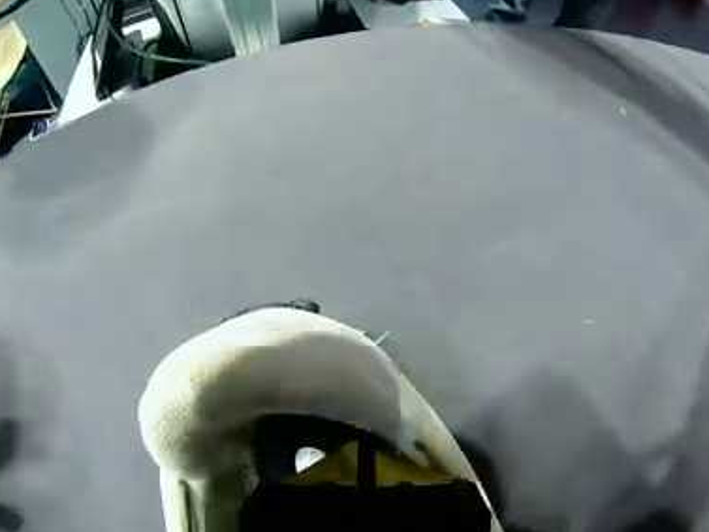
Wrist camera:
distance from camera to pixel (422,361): 171 mm
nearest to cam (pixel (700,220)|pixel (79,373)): pixel (79,373)
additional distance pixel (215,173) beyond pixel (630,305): 41 mm
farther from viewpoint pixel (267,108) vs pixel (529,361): pixel (267,108)
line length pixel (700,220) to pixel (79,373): 408 mm
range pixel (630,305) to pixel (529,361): 75 mm
